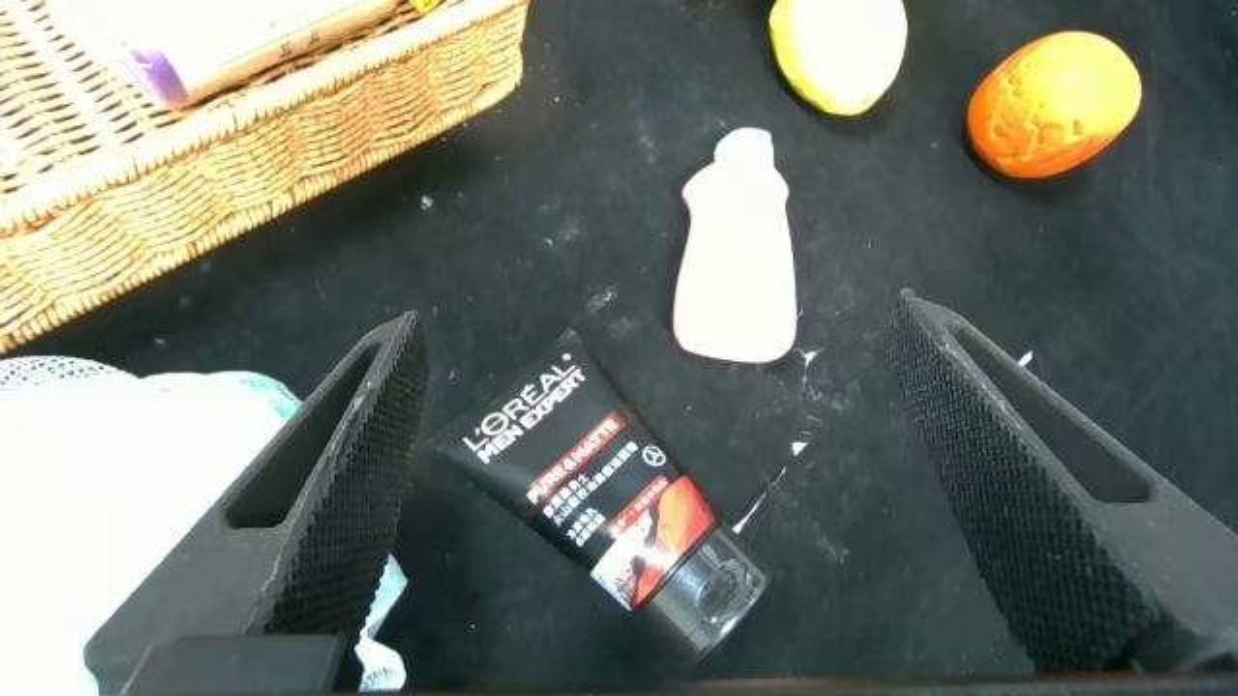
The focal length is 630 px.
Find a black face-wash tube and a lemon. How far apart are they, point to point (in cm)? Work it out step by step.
Black face-wash tube: at (556, 447), depth: about 23.9 cm
Lemon: at (840, 37), depth: about 31.3 cm
Offset across the image: about 23.8 cm
Depth offset = 31.3 - 23.9 = 7.4 cm
Straight-line distance = sqrt(offset across the image^2 + depth offset^2) = sqrt(23.8^2 + 7.4^2) = 24.9 cm
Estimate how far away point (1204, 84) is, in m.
0.455
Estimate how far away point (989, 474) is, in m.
0.092
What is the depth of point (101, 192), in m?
0.188
